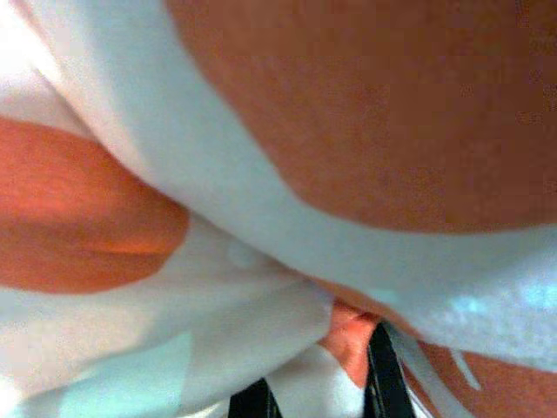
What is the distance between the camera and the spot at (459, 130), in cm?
That's 6.1 cm.
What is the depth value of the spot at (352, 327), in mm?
I'd say 75 mm.
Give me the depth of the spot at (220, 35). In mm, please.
The camera is 62 mm from the spot at (220, 35).
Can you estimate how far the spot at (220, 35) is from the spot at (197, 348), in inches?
It's about 2.2 in.
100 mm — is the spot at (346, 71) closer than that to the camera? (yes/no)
yes
